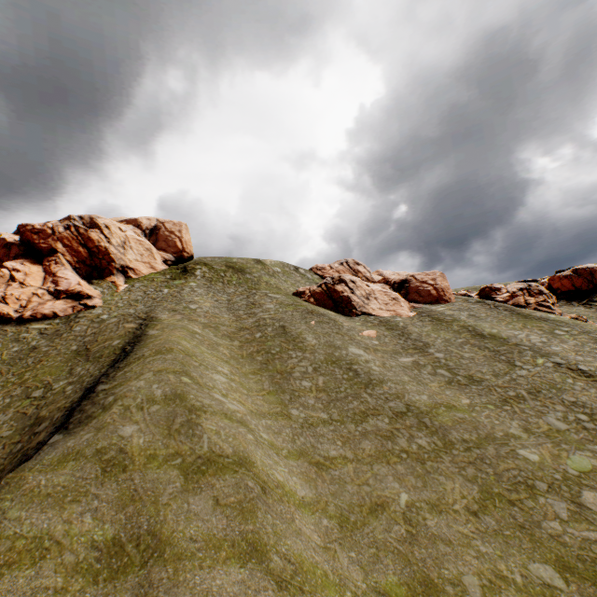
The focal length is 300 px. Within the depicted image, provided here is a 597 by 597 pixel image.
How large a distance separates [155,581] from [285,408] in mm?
12527

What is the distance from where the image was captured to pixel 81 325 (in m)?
34.1

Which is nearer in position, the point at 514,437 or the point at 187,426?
the point at 187,426

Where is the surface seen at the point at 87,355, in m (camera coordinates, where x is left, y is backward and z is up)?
(19.61, -27.70, -5.32)

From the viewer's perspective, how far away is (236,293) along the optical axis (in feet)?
155

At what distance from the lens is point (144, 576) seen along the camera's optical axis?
9227 millimetres

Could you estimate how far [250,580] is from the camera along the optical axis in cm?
964

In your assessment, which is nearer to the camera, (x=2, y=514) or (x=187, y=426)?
(x=2, y=514)

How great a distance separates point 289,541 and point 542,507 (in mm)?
13016

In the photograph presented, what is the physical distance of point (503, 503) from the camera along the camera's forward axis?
49.6ft

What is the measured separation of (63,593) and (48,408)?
16771 mm

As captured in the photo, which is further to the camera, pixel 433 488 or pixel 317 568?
pixel 433 488

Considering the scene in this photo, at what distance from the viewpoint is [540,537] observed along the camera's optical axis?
13.5 metres

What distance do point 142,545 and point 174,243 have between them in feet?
177

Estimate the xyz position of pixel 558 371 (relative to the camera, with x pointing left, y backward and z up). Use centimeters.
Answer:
(-2226, -2558, -627)

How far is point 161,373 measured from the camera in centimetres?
1873

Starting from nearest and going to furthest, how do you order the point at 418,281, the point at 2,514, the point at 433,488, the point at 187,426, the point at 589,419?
the point at 2,514 → the point at 187,426 → the point at 433,488 → the point at 589,419 → the point at 418,281

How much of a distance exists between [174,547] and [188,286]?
1575 inches

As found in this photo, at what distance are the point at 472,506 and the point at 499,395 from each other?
38.2 ft

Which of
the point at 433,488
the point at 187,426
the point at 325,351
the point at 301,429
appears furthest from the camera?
the point at 325,351

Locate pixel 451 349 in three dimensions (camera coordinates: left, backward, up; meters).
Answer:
(-15.98, -31.09, -5.30)

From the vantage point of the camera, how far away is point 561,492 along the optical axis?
51.1ft

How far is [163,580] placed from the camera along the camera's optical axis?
358 inches
